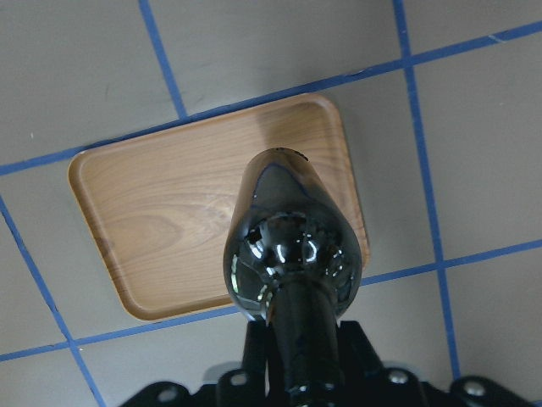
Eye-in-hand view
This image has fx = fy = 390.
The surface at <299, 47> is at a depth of 40.0 cm.
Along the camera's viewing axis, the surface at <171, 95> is 41.7 cm out.
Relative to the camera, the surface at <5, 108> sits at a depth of 42.4 cm.
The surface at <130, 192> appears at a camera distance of 45.0 cm.
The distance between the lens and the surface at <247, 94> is 41.5 cm.
